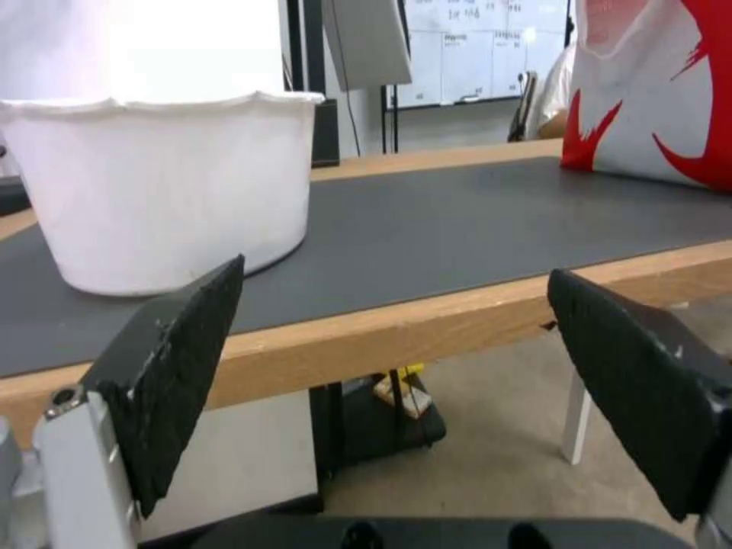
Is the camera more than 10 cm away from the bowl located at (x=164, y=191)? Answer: Yes.
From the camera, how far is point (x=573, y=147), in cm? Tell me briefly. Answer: Estimated at 56.1 cm.
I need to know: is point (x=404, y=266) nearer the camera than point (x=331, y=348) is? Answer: No.
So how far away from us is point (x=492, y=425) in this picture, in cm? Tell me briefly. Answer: 132.8 cm or so.
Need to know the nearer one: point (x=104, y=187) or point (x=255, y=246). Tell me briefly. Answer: Point (x=104, y=187) sits closer.
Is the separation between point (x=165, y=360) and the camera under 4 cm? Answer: No.
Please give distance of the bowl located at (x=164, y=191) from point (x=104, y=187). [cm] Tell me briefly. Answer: ~3.3 cm
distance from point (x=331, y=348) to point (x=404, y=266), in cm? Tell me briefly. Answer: Approximately 9.2 cm.
